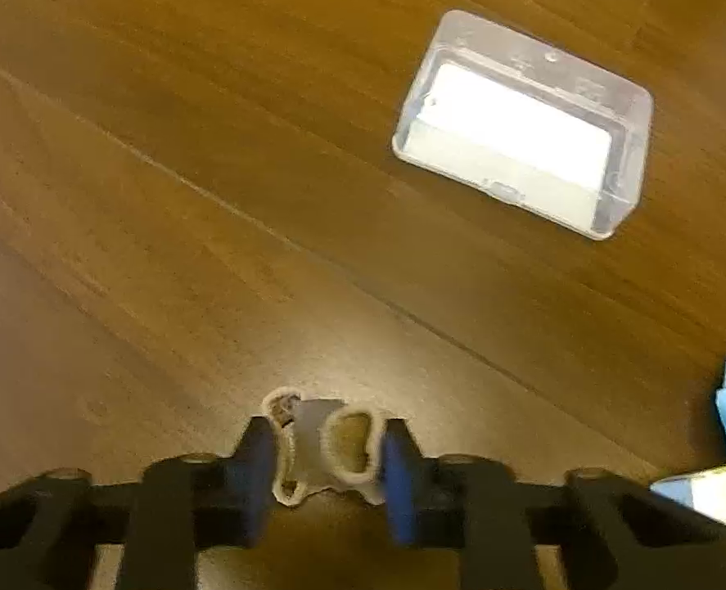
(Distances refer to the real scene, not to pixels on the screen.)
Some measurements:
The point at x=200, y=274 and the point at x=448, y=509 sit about 12.9 cm from each other.
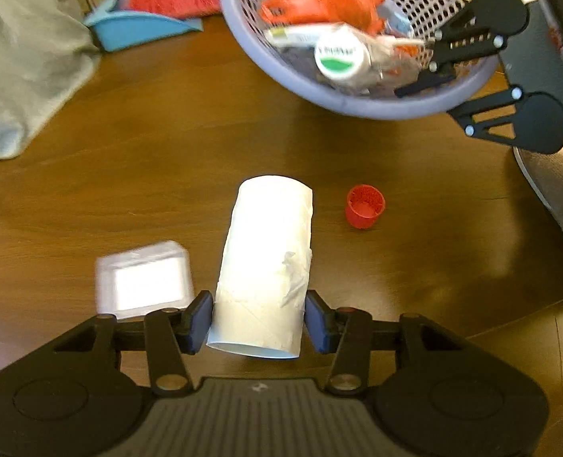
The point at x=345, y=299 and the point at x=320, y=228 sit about 6.9 cm from each other.
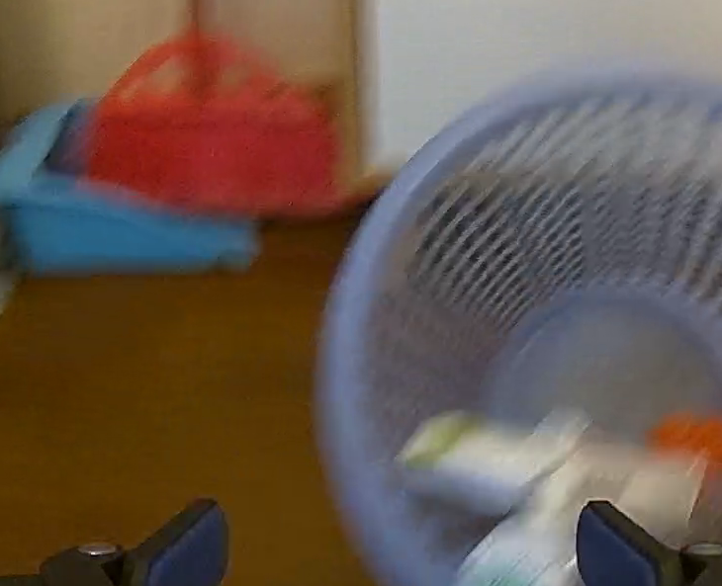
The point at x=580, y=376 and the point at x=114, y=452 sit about 30.6 cm from each other.
